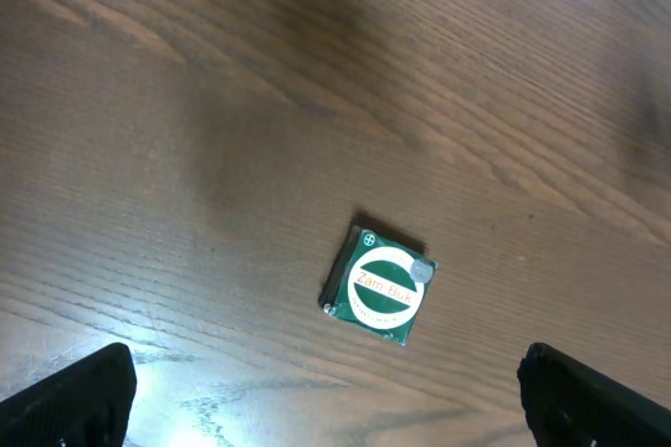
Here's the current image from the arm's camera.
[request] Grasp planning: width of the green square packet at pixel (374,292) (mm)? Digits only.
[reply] 66
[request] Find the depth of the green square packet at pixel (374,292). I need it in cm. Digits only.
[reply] 26.8
